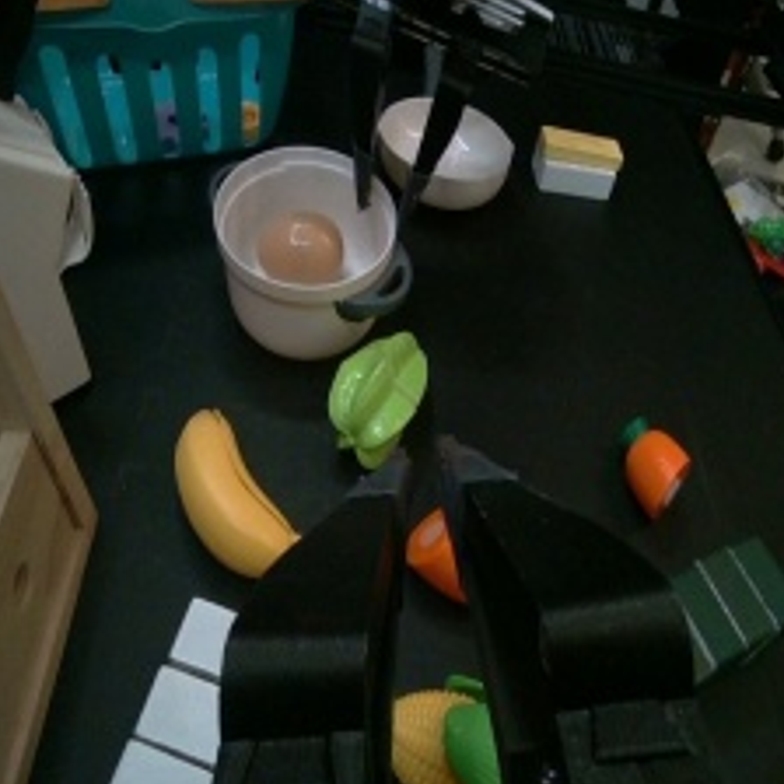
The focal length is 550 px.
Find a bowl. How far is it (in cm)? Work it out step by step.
Pixel: (292, 320)
Edges: (226, 267), (394, 234)
Apparent size = √((394 - 226)² + (267 - 234)²) = 171 px
True size ≈ 10.7 cm
Depth = focal length × true size / apparent size = 550 × 10.7 / 171 = 34.4 cm
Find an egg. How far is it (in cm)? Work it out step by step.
Pixel: (299, 250)
Edges: (260, 246), (341, 246)
Apparent size = 341 - 260 = 81 px
True size ≈ 5.3 cm
Depth = focal length × true size / apparent size = 550 × 5.3 / 81 = 36.0 cm
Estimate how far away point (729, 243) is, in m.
0.50
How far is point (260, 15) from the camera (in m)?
0.39
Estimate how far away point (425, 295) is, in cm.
40.4
